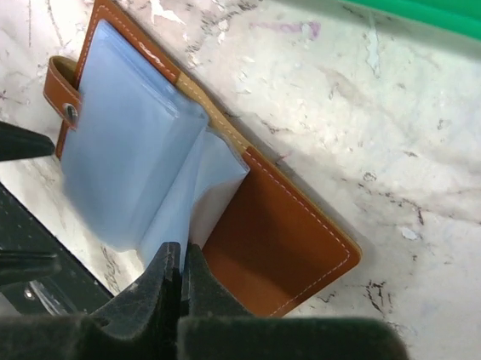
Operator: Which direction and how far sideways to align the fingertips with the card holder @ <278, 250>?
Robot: 38 millimeters to the right.
